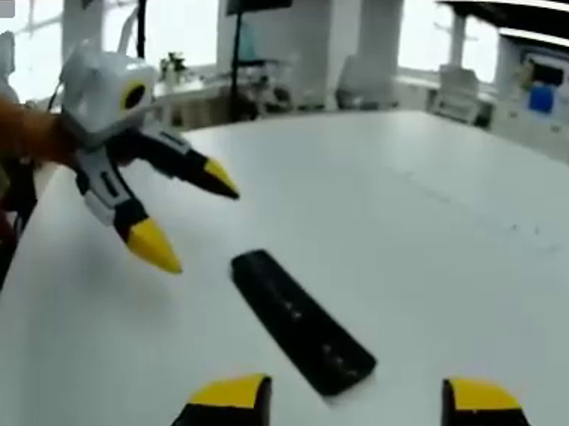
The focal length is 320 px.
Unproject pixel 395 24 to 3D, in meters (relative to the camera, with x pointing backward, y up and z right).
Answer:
(-3.402, 2.467, 1.295)

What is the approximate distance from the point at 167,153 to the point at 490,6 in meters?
5.604

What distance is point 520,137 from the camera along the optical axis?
1.982m

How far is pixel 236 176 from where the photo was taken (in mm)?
480

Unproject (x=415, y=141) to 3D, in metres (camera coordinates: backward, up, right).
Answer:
(-0.668, 0.166, 0.292)

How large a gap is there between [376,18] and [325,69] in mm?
1008

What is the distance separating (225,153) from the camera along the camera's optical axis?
58.3 centimetres

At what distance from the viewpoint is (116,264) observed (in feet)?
0.956

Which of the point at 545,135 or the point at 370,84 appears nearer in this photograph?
the point at 545,135

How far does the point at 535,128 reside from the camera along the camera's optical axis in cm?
185.4

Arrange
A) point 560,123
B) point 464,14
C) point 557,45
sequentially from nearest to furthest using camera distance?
point 560,123 → point 557,45 → point 464,14

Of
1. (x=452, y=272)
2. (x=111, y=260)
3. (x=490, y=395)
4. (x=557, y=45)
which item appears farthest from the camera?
(x=557, y=45)

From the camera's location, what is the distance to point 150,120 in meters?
0.287

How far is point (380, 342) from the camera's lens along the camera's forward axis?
7.96 inches

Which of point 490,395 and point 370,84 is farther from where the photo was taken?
point 370,84

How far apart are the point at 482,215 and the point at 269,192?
0.944 feet

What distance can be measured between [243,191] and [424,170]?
30.4cm

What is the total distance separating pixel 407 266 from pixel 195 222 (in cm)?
23.6

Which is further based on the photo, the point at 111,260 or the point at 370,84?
the point at 370,84

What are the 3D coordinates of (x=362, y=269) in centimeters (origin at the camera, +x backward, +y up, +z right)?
(-27.6, -5.1, 6.9)

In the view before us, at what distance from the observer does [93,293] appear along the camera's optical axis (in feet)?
0.833

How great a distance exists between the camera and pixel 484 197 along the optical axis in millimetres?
408

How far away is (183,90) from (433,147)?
70.26 inches
